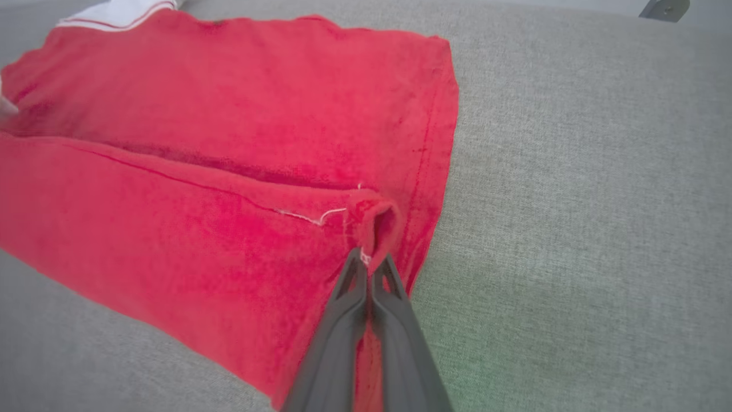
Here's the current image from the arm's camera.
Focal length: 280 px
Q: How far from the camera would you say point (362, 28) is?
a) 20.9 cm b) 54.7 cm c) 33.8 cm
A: a
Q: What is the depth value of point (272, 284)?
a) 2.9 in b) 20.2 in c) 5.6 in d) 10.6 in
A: c
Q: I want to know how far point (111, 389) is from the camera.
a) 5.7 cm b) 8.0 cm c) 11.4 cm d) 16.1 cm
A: d
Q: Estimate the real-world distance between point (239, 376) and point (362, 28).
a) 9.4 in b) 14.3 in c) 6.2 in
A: a
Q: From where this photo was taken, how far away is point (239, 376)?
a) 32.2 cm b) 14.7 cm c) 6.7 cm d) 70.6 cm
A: b
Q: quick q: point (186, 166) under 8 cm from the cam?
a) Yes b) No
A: b
